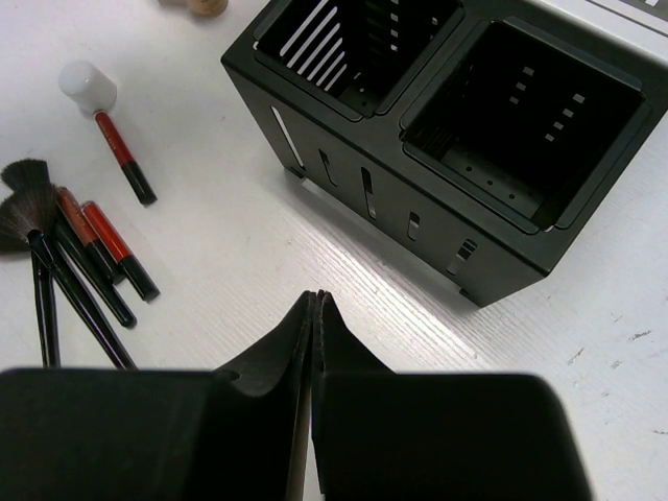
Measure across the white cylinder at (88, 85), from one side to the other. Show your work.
Actual size: about 3.4 cm
Edge pixels: (74, 101), (101, 72)
Apparent size = sqrt((101 - 74)^2 + (101 - 72)^2) = 40 px
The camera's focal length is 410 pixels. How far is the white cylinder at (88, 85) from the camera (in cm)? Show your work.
Distance = focal length * actual size / apparent size = 410 * 3.4 / 40 = 34.9 cm
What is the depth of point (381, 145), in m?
0.183
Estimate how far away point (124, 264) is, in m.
0.318
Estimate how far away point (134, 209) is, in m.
0.342
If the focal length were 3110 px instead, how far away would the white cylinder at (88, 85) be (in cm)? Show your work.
Distance = focal length * actual size / apparent size = 3110 * 3.4 / 40 = 264.4 cm
